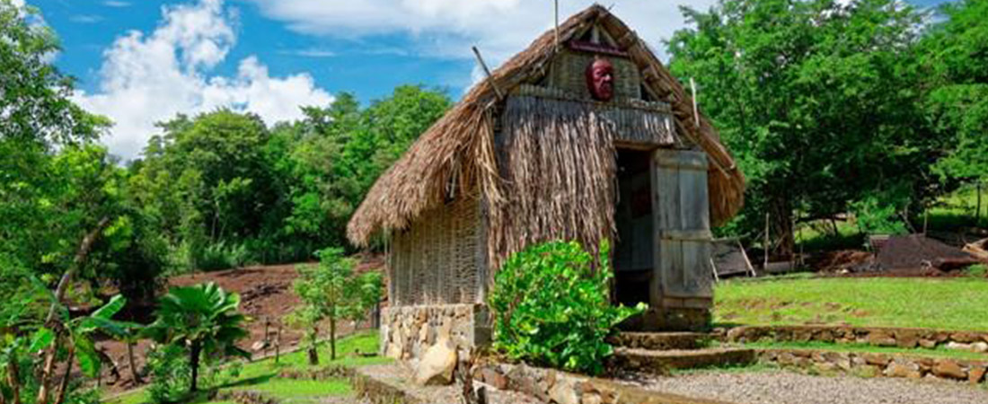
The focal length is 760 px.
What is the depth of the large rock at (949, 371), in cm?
684.0
